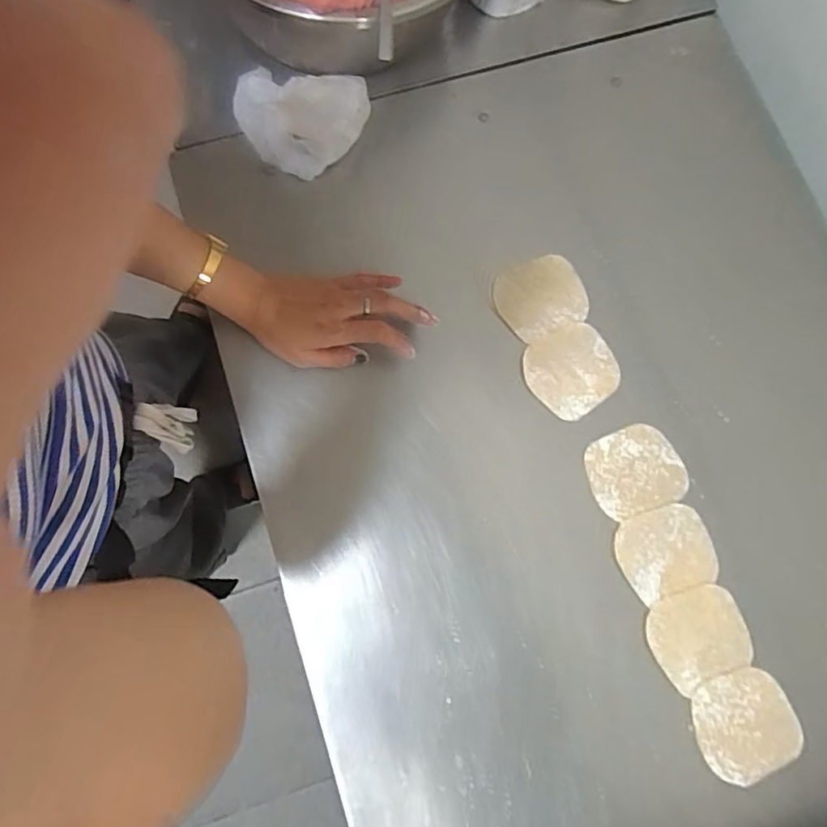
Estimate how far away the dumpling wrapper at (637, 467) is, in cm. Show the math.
Edge pixels: (590, 489), (680, 456)
True span ≈ 8.4 cm
Span in the image = sqrt((680 - 590)^2 + (489 - 456)^2) = 96 px
Focal length ≈ 570 px
Depth = focal length * true span / span in the image = 570 * 8.4 / 96 = 49.9 cm
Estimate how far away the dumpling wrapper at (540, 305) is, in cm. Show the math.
Edge pixels: (496, 315), (582, 281)
True span ≈ 8.6 cm
Span in the image = sqrt((582 - 496)^2 + (315 - 281)^2) = 92 px
Depth = focal length * true span / span in the image = 570 * 8.6 / 92 = 53.3 cm
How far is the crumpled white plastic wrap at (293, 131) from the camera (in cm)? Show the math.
Edge pixels: (232, 111), (371, 111)
True span ≈ 13.3 cm
Span in the image = 371 - 232 = 139 px
Depth = focal length * true span / span in the image = 570 * 13.3 / 139 = 54.5 cm
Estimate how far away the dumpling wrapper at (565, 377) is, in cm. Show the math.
Edge pixels: (542, 333), (599, 406)
True span ≈ 8.6 cm
Span in the image = sqrt((599 - 542)^2 + (406 - 333)^2) = 93 px
Depth = focal length * true span / span in the image = 570 * 8.6 / 93 = 52.7 cm
